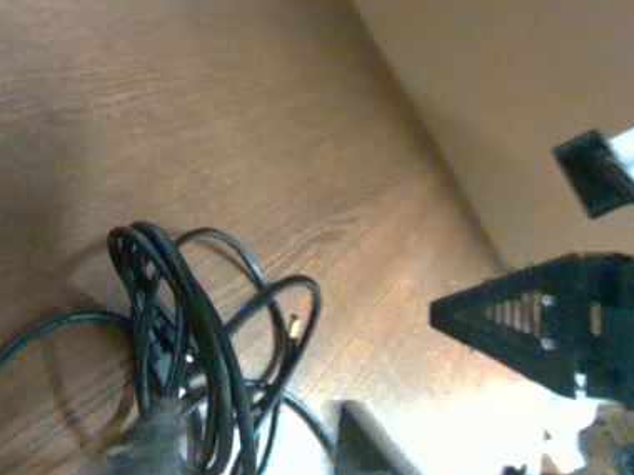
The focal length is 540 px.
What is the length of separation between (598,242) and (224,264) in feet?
2.140

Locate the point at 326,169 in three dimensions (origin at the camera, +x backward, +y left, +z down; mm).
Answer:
(-558, -8, -70)

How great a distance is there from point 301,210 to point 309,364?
0.471 ft

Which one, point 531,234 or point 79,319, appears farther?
point 531,234

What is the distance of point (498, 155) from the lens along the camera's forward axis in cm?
84.2

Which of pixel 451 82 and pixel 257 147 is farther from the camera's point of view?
pixel 451 82

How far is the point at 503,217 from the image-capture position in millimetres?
870

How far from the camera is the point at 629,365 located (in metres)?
0.253

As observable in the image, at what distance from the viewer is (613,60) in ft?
2.448

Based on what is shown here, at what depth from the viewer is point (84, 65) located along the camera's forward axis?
352 mm

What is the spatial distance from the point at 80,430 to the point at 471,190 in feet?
2.405

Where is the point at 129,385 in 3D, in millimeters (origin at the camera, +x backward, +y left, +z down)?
(-286, 102, 81)

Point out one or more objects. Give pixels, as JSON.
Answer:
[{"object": "cables", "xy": [192, 352]}]

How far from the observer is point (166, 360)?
294 millimetres

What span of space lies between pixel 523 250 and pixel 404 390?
0.456m

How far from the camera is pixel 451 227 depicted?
77.2cm

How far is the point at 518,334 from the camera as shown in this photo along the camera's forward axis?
10.94 inches

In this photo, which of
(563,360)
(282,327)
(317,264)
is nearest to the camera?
(563,360)
